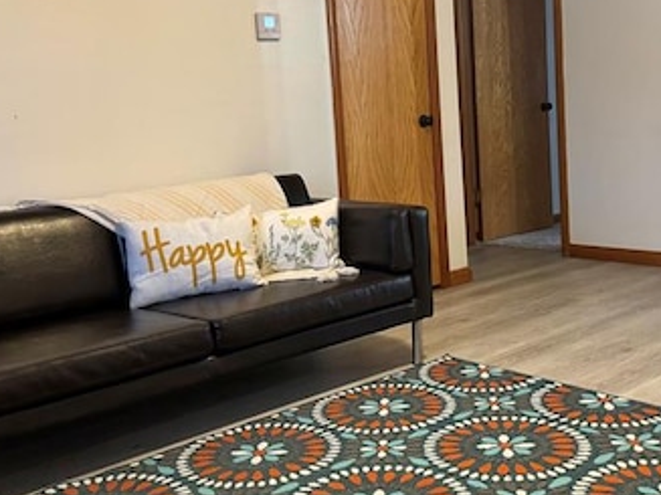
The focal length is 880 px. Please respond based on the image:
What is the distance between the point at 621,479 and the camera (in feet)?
7.59

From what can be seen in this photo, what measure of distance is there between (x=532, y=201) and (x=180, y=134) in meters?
3.43

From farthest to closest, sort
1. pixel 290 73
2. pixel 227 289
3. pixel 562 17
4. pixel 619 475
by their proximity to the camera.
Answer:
1. pixel 562 17
2. pixel 290 73
3. pixel 227 289
4. pixel 619 475

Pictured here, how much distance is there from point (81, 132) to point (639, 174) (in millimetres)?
3144

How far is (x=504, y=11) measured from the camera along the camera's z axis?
5967 mm

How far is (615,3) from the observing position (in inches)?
193

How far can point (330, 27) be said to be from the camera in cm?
411

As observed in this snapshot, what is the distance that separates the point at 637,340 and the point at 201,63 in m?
2.13

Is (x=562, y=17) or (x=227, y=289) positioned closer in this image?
(x=227, y=289)

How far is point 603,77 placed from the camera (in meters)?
5.03

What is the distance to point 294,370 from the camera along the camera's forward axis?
11.4ft

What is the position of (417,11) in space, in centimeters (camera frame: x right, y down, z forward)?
(45, -122, 447)

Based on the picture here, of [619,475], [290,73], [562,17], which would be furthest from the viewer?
[562,17]

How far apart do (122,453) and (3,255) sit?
29.4 inches

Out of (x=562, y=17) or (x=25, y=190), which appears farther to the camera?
(x=562, y=17)

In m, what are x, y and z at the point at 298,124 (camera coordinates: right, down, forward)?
(-0.15, -0.57, 4.05)

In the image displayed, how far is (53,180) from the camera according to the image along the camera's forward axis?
3.31 m

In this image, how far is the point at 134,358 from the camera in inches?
102

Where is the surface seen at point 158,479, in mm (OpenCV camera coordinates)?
(-480, 649, 2533)

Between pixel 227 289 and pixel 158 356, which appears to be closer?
pixel 158 356

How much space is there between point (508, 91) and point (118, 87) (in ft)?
11.0

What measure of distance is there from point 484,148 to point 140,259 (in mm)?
3460

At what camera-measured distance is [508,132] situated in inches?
239
